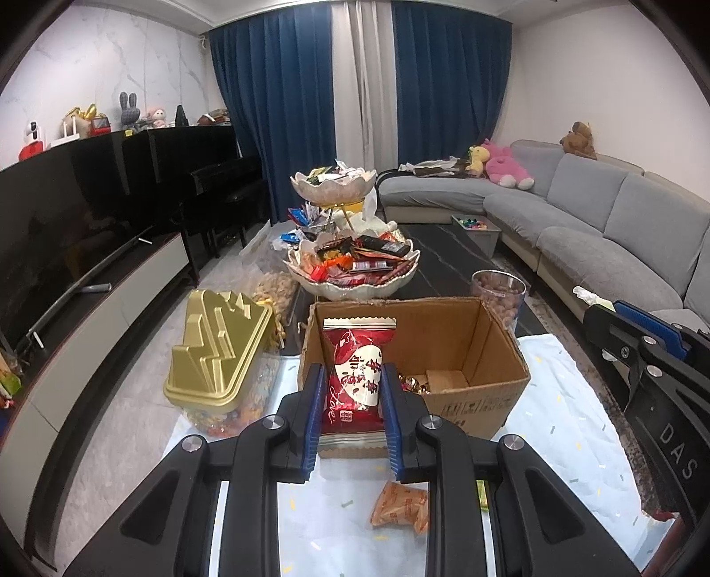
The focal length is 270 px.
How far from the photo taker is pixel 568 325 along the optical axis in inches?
40.68

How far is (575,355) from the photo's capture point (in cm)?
87.6

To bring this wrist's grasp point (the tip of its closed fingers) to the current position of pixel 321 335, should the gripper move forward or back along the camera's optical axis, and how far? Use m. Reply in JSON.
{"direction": "forward", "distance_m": 0.237}

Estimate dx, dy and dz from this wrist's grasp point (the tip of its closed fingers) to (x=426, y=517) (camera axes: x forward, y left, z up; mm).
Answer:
(82, -78, -191)

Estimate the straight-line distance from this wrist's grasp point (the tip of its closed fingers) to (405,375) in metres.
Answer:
0.311

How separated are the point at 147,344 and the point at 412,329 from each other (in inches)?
54.90

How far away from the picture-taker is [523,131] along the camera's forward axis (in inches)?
78.75

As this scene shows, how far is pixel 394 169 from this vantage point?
2246 millimetres

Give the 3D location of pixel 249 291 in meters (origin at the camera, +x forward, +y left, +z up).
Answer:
(0.520, 0.204, 0.020)

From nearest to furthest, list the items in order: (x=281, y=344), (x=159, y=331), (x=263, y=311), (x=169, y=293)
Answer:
1. (x=263, y=311)
2. (x=281, y=344)
3. (x=159, y=331)
4. (x=169, y=293)

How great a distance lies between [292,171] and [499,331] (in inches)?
98.58

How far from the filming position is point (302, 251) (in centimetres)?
57.1

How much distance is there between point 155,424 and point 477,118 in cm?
321.7

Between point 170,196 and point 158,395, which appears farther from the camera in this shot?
point 170,196

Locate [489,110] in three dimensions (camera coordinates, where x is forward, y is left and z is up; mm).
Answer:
(1944, -1354, 1885)

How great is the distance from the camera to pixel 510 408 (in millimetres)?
245

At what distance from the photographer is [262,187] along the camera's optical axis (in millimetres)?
2248

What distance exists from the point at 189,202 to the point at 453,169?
1946mm

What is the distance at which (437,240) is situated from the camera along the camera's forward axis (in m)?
0.912

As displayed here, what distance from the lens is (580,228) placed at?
107.5 cm

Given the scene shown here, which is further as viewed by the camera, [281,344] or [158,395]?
[158,395]

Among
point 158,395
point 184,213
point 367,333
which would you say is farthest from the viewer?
point 184,213

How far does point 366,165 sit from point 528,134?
173.4 cm

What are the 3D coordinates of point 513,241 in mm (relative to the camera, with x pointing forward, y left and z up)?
(1386, -958, 358)

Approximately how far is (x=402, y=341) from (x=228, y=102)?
283.6 centimetres

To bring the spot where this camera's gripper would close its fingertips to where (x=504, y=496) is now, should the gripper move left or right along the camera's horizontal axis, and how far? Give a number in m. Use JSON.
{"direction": "right", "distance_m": 0.038}

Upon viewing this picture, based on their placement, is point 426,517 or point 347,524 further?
point 347,524
